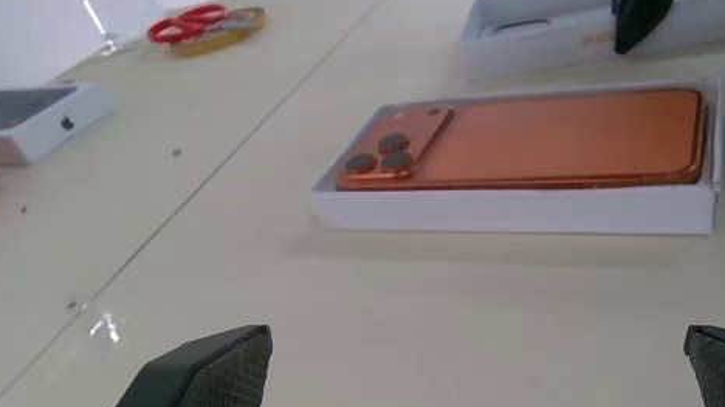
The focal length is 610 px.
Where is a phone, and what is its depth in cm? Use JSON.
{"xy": [589, 126], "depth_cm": 26.0}
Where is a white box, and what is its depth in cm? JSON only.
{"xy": [679, 211], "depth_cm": 21.6}
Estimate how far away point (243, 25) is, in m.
0.606
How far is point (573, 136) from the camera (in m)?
0.256
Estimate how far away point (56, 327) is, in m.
0.286
